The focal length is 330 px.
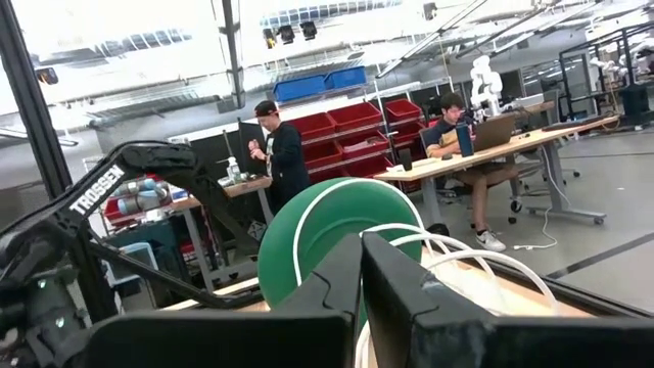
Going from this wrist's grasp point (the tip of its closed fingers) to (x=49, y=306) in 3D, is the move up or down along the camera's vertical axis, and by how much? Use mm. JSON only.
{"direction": "down", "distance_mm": 132}

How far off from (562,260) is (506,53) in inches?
152.51

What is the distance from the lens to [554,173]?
9.147 ft

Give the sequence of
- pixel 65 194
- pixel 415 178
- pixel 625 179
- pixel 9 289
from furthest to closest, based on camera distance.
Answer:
pixel 625 179 > pixel 415 178 > pixel 65 194 > pixel 9 289

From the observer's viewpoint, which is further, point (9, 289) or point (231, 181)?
point (231, 181)

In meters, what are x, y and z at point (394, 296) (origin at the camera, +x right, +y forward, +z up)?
(0.013, 0.067, -0.023)

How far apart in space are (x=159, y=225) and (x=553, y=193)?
3.140 meters

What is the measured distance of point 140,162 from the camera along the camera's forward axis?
55.1 centimetres

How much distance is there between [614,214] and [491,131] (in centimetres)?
109.6

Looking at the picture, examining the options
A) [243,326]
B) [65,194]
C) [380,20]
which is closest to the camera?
[243,326]

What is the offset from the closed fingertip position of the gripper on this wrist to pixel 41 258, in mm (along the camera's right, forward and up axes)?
(-376, 308, -74)

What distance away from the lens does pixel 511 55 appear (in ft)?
15.740

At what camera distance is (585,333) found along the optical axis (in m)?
0.033

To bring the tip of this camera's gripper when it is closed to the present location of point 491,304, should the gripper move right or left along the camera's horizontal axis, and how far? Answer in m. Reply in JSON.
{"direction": "right", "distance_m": 0.233}

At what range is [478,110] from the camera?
3.158 m

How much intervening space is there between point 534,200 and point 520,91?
2311 millimetres

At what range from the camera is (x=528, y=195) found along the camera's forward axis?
3393 mm

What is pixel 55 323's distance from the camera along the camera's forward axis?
0.398 m

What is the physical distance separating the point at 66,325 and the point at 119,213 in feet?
7.647

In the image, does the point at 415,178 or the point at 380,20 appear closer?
the point at 415,178

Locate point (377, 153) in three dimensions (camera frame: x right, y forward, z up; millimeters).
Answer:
(536, 3607, 343)

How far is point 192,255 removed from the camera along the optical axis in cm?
267.3

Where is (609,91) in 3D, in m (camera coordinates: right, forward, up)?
(3.841, 4.472, 1.282)

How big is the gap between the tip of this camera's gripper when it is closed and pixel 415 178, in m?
2.144

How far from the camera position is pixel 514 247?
234.1cm

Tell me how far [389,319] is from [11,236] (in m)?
0.531
